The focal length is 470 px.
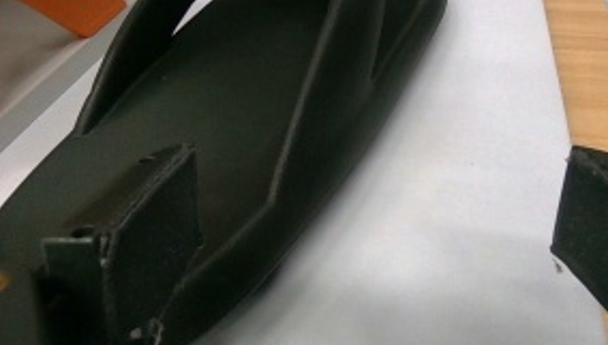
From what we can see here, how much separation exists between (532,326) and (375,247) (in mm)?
51

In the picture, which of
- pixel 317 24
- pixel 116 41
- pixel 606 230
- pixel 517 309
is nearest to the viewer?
pixel 606 230

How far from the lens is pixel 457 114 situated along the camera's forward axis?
0.638 feet

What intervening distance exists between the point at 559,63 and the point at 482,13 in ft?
0.162

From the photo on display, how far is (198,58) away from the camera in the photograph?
7.93 inches

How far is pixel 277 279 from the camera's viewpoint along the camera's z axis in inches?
5.85

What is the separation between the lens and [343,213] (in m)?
0.164

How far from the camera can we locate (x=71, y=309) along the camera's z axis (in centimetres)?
6.7

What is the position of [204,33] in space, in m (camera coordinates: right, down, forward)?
(-0.046, -0.065, 0.216)

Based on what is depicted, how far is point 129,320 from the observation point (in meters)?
0.072

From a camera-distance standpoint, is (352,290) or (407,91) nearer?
(352,290)

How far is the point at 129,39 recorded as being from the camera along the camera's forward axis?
180mm

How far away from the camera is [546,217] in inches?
6.08

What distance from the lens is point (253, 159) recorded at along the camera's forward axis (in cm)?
15.6

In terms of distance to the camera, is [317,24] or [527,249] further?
[317,24]

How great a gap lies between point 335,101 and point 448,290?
0.069m

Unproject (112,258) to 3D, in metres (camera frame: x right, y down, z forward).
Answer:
(-0.026, 0.012, 0.066)

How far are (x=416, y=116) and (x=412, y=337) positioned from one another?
0.317 ft

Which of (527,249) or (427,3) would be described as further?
(427,3)

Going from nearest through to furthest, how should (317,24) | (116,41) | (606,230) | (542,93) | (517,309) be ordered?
(606,230), (517,309), (116,41), (542,93), (317,24)

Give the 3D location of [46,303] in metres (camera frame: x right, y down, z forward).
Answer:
(-0.034, 0.017, 0.064)

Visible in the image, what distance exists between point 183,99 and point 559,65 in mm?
193

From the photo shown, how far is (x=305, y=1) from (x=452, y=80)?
8.7 cm
